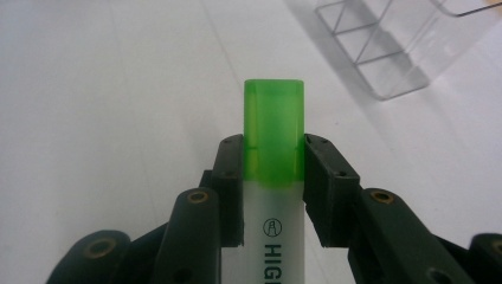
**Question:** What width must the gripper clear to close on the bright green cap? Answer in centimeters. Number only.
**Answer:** 2

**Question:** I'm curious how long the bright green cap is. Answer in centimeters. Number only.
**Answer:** 4

